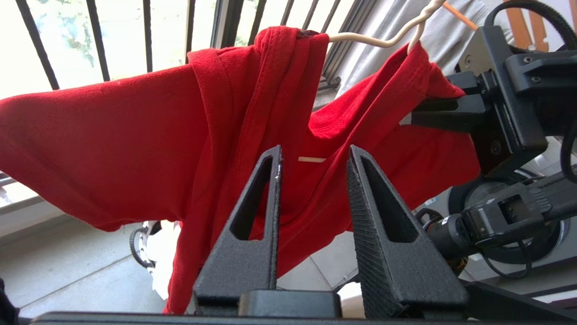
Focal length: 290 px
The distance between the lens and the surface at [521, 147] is 20.4 centimetres.
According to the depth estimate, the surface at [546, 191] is 51.0 centimetres from the camera.
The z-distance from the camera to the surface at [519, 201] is 53.8 centimetres.
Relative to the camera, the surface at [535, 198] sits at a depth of 51.7 centimetres.
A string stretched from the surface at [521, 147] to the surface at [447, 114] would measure 5.4 centimetres.
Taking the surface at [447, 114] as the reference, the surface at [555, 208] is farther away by 27.0 centimetres.
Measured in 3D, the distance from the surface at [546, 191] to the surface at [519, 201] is 4.4 centimetres.
